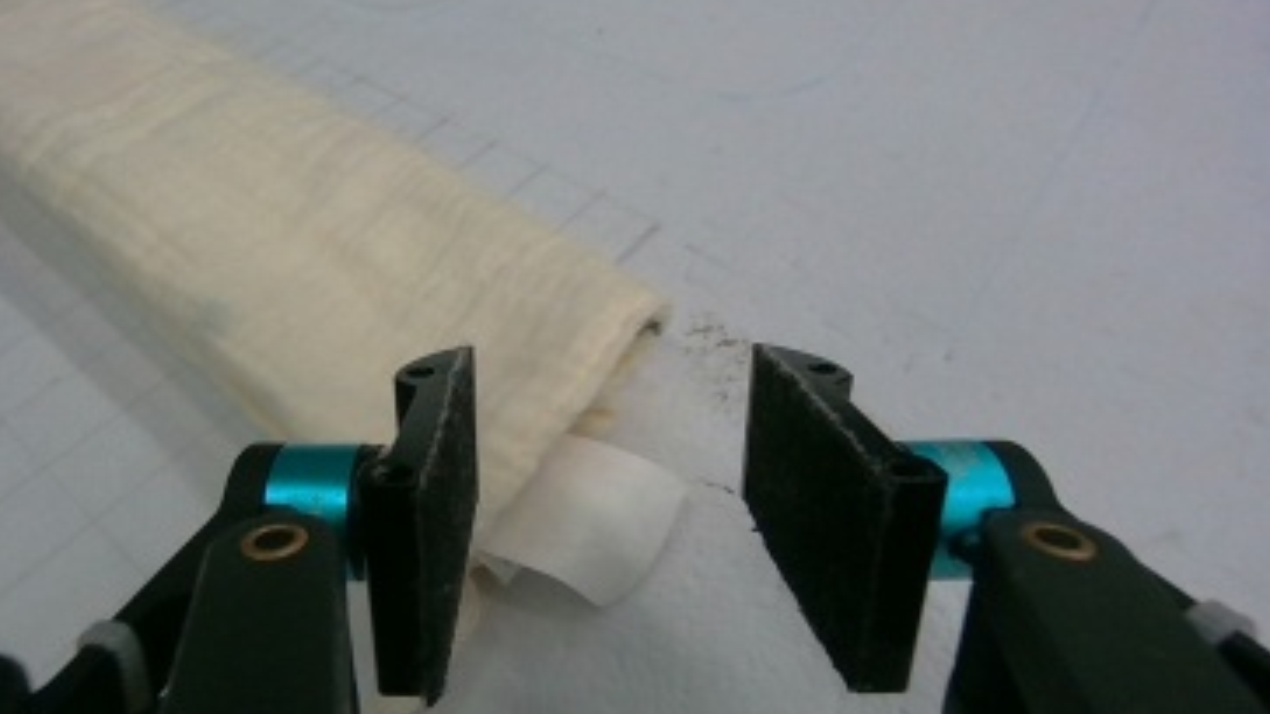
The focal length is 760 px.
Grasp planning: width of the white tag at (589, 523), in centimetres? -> 2.8
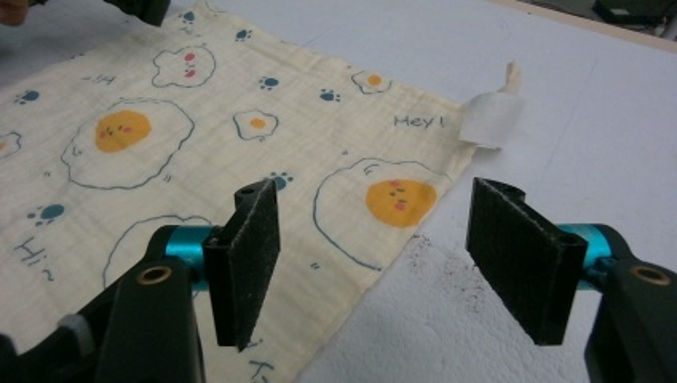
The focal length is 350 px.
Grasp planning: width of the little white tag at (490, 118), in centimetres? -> 3.2
